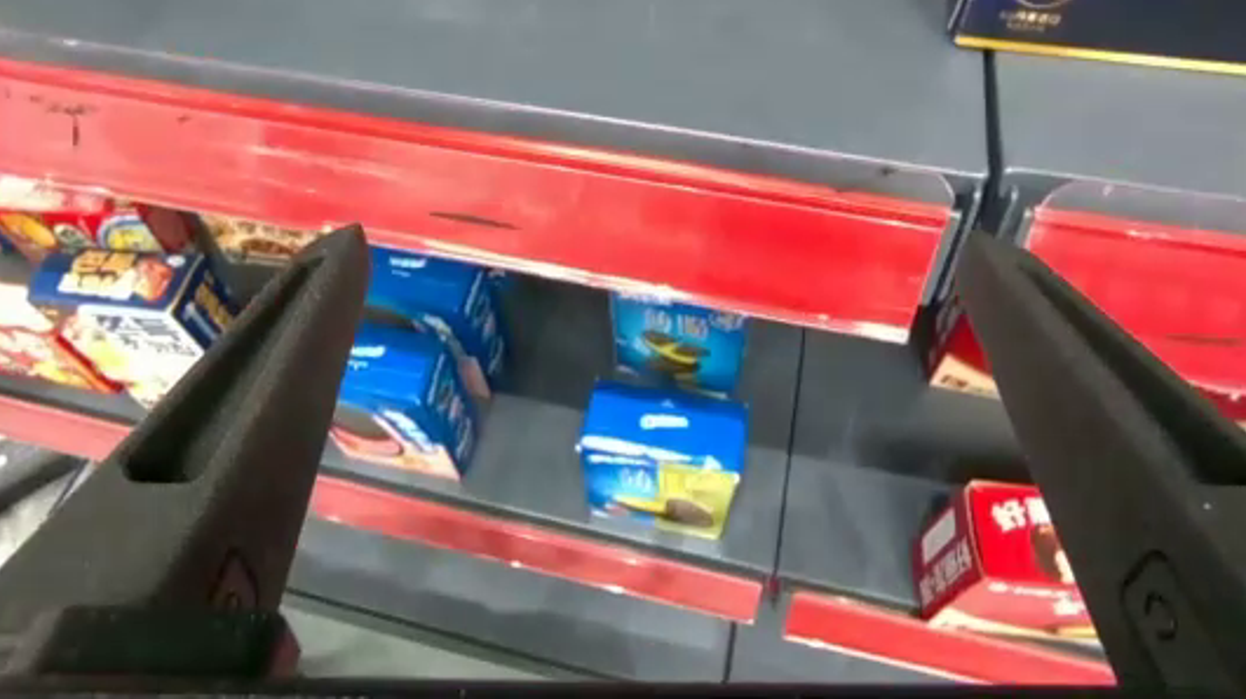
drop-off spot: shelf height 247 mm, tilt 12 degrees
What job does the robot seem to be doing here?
It seems to be picking or restocking packaged snacks on a store shelf.
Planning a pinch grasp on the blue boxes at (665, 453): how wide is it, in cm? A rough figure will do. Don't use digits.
ten centimetres
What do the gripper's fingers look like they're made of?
Dark, matte plastic
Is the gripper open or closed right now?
The gripper is open, with its two fingers spread wide apart.
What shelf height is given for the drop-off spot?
The shelf height given for the drop-off spot is 247 mm.
